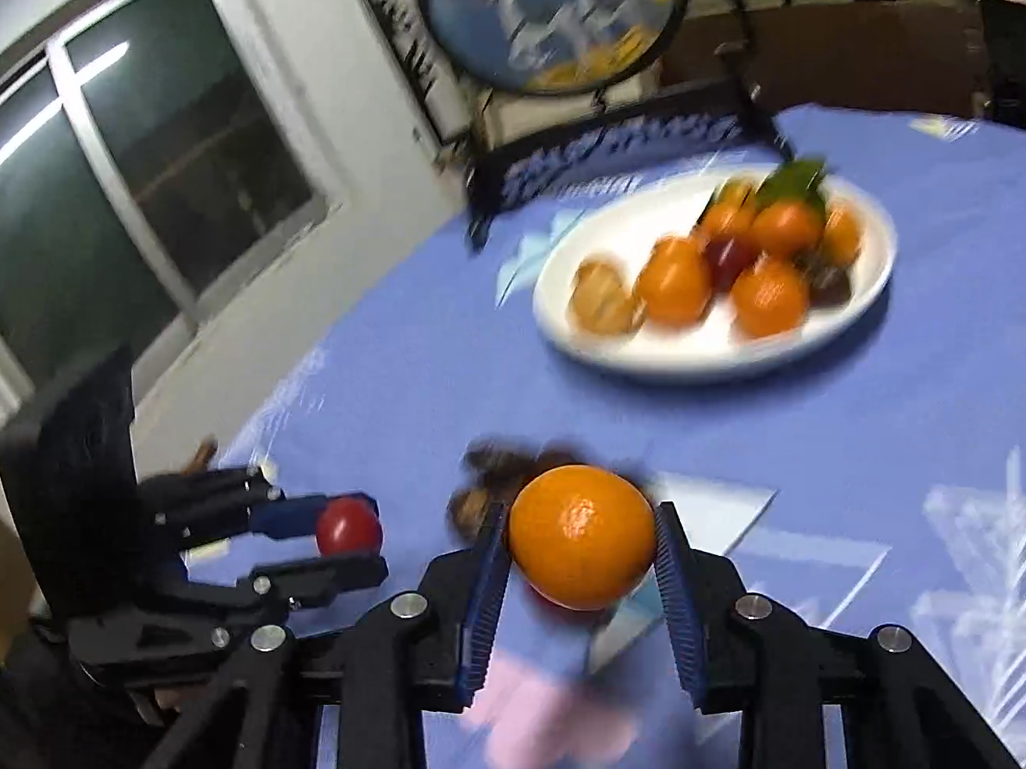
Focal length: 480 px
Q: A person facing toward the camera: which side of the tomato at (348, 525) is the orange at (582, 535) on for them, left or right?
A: left
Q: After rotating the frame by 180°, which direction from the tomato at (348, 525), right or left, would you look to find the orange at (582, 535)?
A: left
